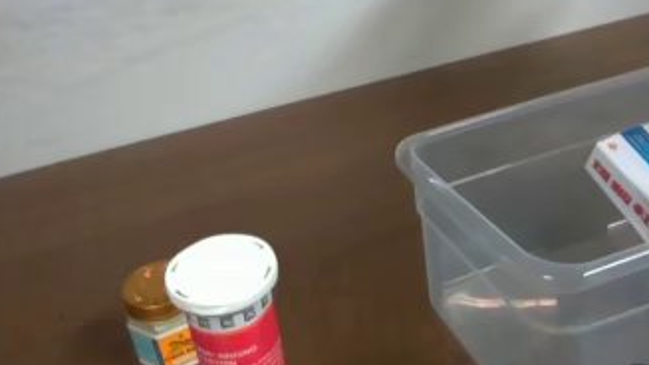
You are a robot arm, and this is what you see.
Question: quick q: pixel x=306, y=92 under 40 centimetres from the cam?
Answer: no

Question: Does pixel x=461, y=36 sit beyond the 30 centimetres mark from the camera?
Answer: yes

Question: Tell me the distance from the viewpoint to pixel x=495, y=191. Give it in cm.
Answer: I'd say 35.8 centimetres.

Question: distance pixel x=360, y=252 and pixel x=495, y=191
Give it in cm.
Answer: I get 10.4 centimetres.

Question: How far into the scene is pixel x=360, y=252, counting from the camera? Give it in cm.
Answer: Pixel x=360, y=252 sits about 42.3 centimetres away.

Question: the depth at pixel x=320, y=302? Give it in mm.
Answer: Somewhere near 386 millimetres.

